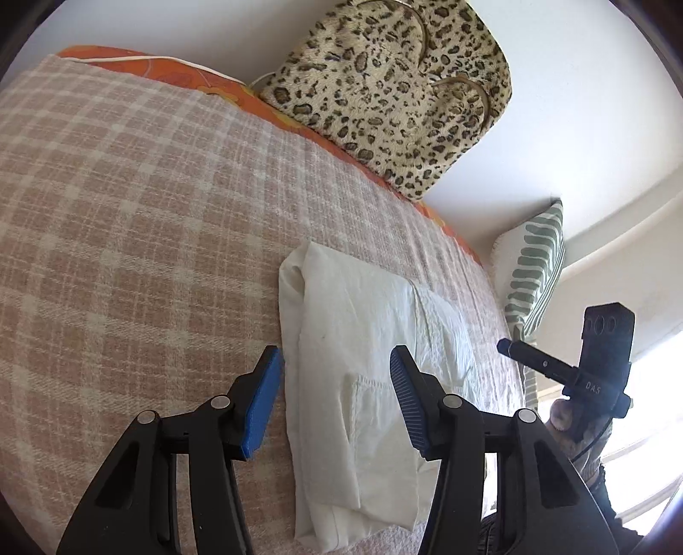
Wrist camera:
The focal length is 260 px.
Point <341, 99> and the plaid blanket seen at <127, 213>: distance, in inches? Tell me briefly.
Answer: Somewhere around 12.5 inches.
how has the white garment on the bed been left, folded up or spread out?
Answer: folded up
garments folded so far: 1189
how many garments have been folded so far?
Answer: 1189 garments
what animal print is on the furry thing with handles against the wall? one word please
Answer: leopard
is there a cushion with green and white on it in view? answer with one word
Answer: yes
